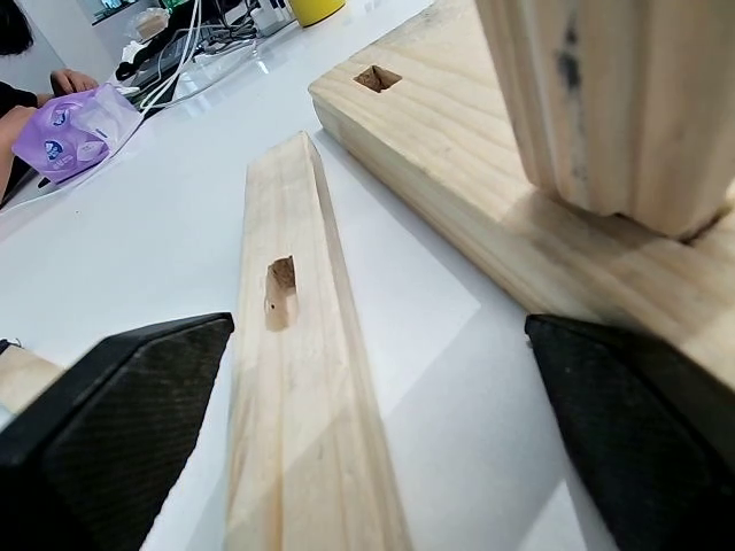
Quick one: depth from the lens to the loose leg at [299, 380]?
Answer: 9.2 centimetres.
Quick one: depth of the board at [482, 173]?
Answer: 10.2 centimetres.
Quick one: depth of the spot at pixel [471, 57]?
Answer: 13.7 centimetres.
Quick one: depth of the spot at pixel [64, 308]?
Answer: 21.2 centimetres.
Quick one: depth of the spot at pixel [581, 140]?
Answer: 6.7 centimetres.
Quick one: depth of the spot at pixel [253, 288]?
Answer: 12.4 centimetres.
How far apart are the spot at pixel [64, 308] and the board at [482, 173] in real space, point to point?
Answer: Somewhere around 25.0 centimetres.
